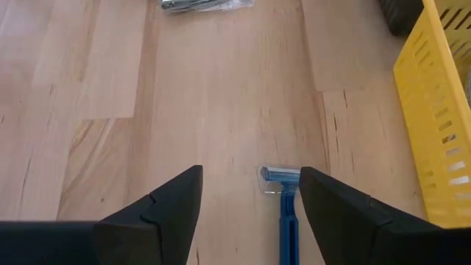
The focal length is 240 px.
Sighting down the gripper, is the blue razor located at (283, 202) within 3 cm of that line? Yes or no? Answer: no
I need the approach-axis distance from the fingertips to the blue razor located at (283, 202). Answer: ~0.031 m
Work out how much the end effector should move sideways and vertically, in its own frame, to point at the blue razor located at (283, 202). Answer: 0.021 m right, then 0.038 m down
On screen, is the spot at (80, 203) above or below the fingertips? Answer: below
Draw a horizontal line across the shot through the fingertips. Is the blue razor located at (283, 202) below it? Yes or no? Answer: yes
